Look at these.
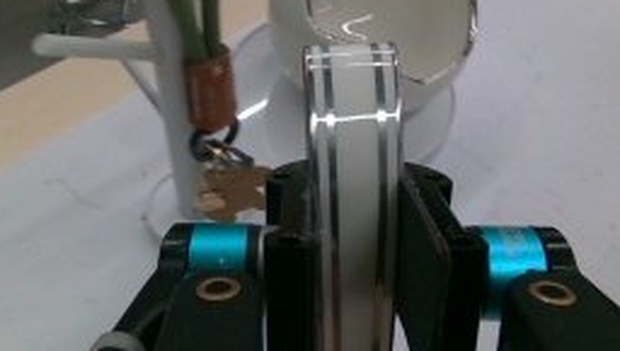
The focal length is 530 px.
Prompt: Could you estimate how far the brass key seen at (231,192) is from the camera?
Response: approx. 27.4 cm

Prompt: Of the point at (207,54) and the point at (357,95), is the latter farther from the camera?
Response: no

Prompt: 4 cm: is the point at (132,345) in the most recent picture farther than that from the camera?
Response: yes

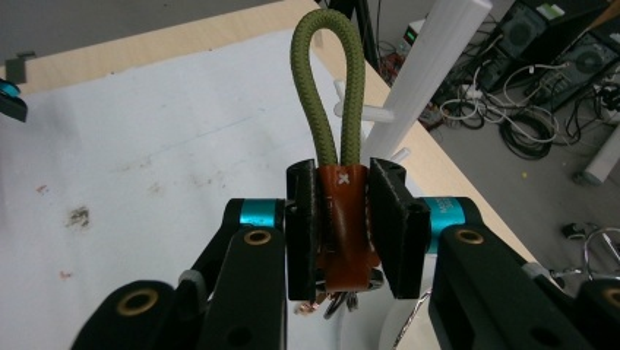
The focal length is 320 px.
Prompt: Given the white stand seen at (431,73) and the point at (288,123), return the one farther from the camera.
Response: the point at (288,123)

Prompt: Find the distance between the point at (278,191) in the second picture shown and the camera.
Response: approx. 35.0 cm

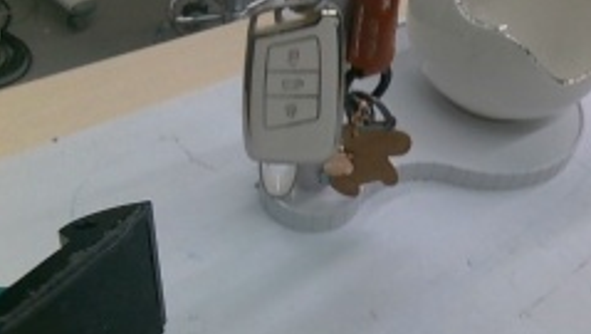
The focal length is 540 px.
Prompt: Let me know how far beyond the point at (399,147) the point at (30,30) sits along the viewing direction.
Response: approx. 120.3 cm

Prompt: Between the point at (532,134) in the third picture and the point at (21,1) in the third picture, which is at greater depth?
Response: the point at (21,1) in the third picture

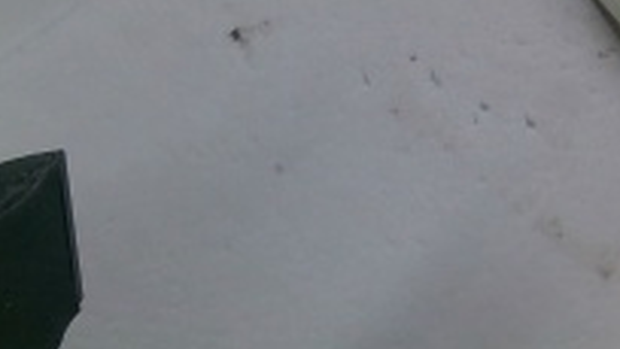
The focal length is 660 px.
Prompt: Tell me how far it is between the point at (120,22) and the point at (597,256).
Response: approx. 14.7 cm

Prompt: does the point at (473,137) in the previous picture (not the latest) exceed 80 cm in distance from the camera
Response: no

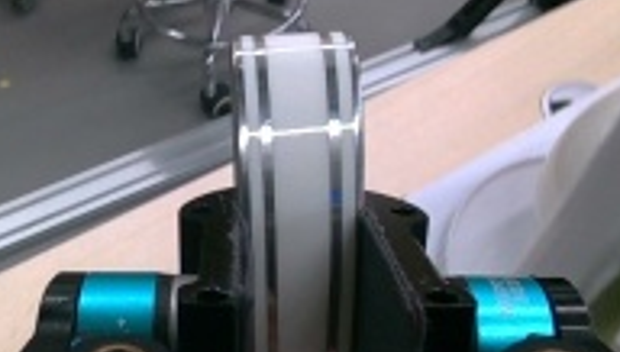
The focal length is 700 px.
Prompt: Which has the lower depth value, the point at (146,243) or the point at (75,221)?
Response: the point at (146,243)

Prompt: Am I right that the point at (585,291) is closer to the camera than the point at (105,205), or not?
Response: yes

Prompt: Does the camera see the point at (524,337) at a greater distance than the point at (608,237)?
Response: no

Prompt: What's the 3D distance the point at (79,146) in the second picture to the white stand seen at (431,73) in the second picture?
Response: approx. 36.7 cm

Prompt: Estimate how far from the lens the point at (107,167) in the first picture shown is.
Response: approx. 33.8 cm

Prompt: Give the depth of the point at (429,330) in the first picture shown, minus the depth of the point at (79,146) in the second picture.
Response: -27.1 cm

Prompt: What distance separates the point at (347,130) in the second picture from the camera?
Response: approx. 9.9 cm

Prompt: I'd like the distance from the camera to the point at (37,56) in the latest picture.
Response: approx. 133.5 cm

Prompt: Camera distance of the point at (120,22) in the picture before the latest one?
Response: approx. 18.9 cm

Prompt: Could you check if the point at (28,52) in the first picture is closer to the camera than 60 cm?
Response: no

